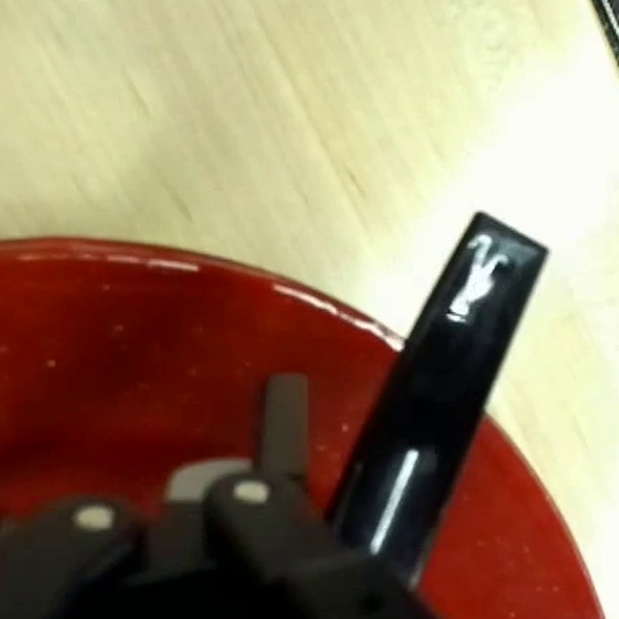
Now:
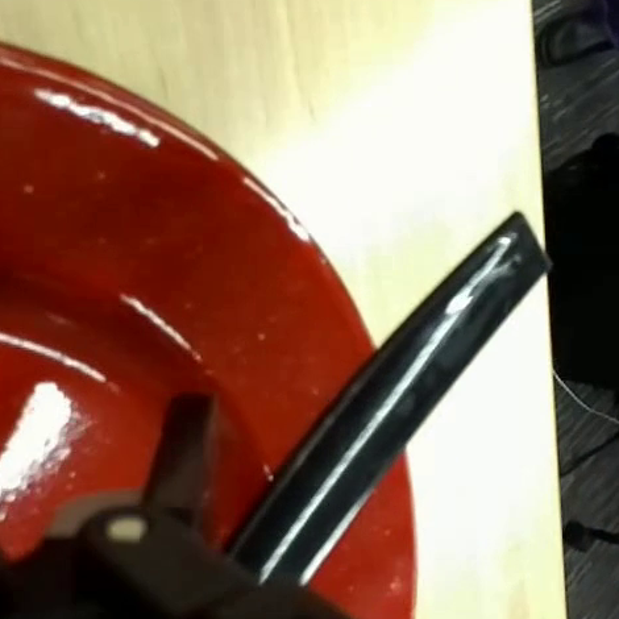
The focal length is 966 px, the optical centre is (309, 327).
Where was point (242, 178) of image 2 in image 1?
[271, 285]
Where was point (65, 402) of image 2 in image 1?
hidden
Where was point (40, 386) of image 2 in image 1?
hidden
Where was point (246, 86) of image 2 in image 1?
[272, 178]
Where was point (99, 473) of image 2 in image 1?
hidden
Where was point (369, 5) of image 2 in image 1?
[384, 51]
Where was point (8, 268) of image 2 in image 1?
[62, 438]
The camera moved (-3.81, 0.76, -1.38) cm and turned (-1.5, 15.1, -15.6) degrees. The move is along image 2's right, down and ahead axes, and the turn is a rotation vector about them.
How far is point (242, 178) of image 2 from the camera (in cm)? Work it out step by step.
Same point in image 1: (271, 285)
Lens distortion: small
Without the rotation = (271, 285) rotated by (1.5, -15.1, 15.6) degrees = (27, 213)
Disparity in x = 27 - 242 = -215 px
Pixels from centre = 27 - 309 = -282 px
Depth = (focal length · move right - pixels from centre · move ahead) / disparity = (966 · (-3.81) - (-282) · (-1.38)) / (-215) = (-3680.46 - 389.16) / (-215) = -4069.62 / (-215) = 18.9 cm
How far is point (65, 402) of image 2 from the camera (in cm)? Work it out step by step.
Same point in image 1: hidden, so can't triangulate
Depth by eye ≈ 19.4 cm
